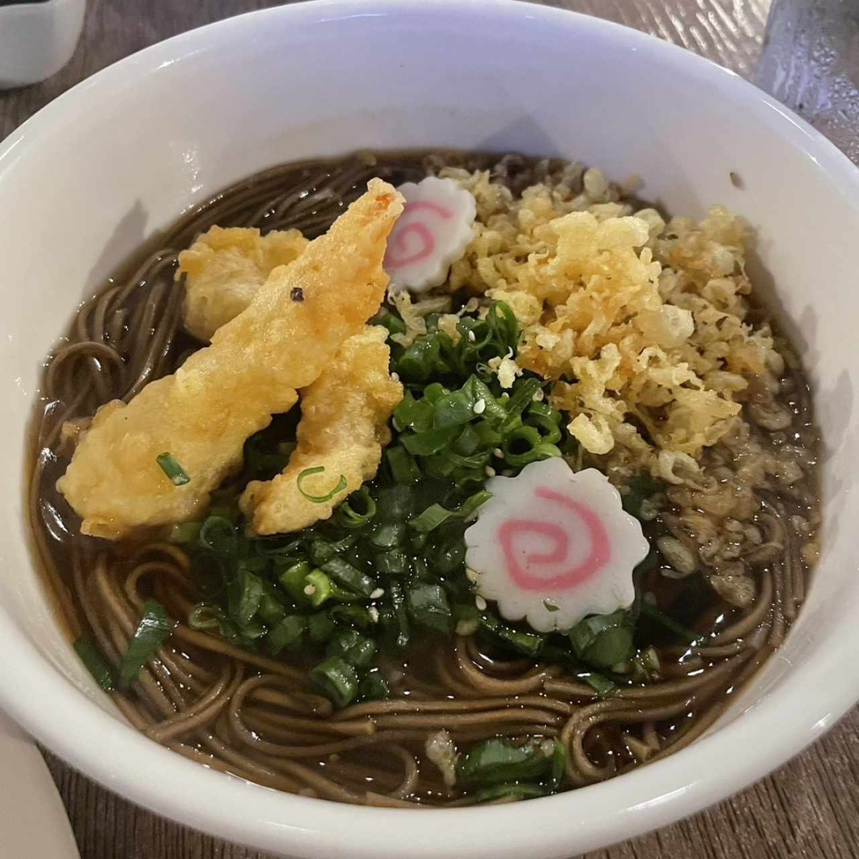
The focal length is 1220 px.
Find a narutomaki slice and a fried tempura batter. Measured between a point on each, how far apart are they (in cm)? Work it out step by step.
Narutomaki slice: pixel (555, 545), depth ≈ 27.7 cm
Fried tempura batter: pixel (232, 380), depth ≈ 27.2 cm
Gap in the image plane ≈ 8.2 cm
Depth gap = 27.7 - 27.2 = 0.5 cm
Total distance = sqrt(gap in the image plane^2 + depth gap^2) = sqrt(8.2^2 + 0.5^2) = 8.2 cm
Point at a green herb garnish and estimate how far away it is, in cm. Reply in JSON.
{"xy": [319, 497], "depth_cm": 27.0}
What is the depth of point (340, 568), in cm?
27.5
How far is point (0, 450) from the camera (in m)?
0.284
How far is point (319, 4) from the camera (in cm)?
33.1
